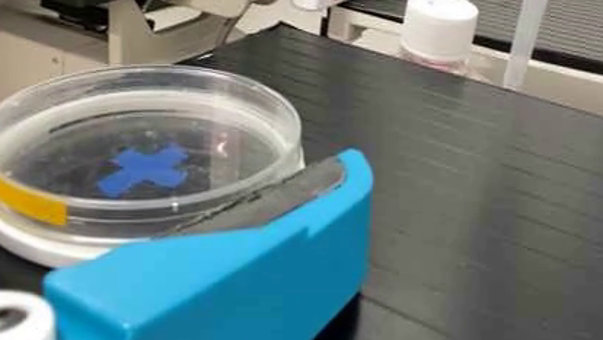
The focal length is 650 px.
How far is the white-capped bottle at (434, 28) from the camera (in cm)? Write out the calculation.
Actual size ~ 3.9 cm
Endpoints: (403, 21), (472, 38)
Apparent size = sqrt((472 - 403)**2 + (38 - 21)**2) = 71 px
Distance from the camera = focal length * actual size / apparent size = 650 * 3.9 / 71 = 35.7 cm
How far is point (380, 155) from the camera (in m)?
0.25
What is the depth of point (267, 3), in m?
0.42
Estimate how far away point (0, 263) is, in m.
0.18
